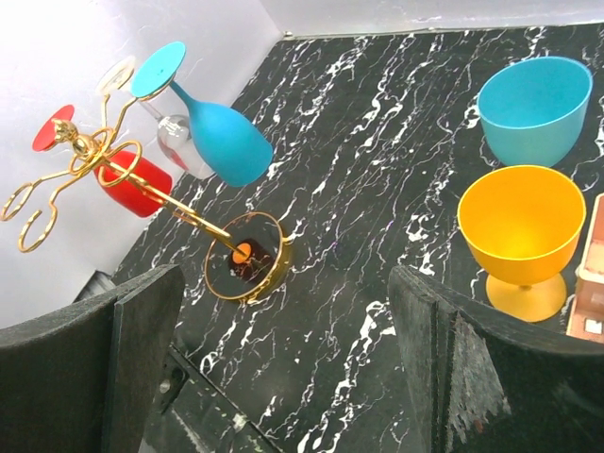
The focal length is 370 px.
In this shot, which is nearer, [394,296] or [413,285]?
[413,285]

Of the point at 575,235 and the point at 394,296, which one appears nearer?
the point at 394,296

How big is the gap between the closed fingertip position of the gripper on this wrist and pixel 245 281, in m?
0.43

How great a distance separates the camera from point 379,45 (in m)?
0.72

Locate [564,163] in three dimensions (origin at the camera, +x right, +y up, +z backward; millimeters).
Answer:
(314, 79, -439)

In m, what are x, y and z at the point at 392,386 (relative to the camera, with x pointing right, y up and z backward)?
(0.101, -0.176, -0.416)

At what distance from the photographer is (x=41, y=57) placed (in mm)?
639

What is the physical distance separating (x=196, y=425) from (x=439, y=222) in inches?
17.13

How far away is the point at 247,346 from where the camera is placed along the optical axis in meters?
0.54

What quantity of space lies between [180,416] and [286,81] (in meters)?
0.68

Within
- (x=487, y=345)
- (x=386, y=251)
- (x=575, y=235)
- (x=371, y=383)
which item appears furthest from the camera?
(x=386, y=251)

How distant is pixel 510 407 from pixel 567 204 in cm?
27.0

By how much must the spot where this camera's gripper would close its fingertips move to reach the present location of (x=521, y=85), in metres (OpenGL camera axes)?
(0.215, 0.153, -0.198)

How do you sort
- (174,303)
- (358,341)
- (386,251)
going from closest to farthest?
(174,303), (358,341), (386,251)

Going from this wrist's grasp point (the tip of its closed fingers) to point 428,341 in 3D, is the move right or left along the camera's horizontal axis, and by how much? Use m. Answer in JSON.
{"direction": "right", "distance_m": 0.045}

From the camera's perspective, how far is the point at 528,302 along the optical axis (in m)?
0.39

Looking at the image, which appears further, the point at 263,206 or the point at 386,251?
the point at 263,206

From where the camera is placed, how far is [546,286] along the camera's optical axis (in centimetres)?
38.5

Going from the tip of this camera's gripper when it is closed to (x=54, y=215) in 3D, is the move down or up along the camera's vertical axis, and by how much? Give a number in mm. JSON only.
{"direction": "up", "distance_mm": 30}

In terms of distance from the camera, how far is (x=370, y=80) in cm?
68.4

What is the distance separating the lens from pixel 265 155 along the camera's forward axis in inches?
18.94

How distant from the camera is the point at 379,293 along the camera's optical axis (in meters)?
0.48

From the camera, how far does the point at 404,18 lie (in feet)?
2.31

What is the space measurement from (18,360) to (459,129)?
22.55 inches

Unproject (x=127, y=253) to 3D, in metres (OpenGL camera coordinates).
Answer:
(-0.381, -0.051, -0.806)

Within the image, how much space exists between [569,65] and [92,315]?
0.40 metres

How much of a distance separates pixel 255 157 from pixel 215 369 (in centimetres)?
31.5
